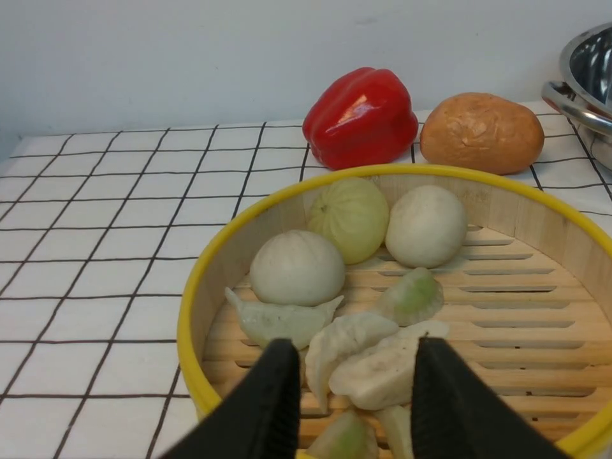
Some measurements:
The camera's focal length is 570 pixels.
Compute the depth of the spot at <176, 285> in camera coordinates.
Approx. 0.377 m.
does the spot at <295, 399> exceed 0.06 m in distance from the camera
Yes.
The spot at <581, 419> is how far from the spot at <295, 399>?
Approx. 0.200 m.
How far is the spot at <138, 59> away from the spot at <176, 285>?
Approx. 0.252 m.
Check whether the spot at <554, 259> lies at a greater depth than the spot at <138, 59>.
No.
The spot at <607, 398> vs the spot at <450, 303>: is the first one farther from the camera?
No.
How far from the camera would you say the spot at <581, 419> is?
Approx. 0.249 m.
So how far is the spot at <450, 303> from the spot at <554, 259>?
Approx. 0.074 m.
